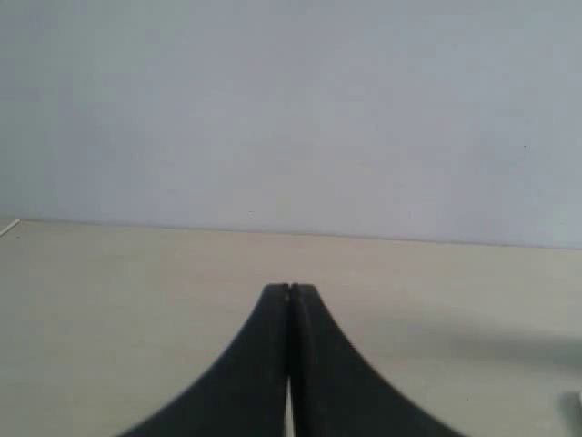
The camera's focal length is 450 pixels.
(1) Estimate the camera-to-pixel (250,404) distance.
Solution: 6.4 cm.
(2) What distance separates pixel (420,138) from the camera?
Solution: 63.9 cm.
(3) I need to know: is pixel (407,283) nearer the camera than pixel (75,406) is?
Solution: No.
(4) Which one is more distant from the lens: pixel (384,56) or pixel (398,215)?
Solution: Pixel (398,215).
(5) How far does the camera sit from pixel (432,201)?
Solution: 68.4 cm.
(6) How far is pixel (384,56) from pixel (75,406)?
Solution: 51.4 cm.
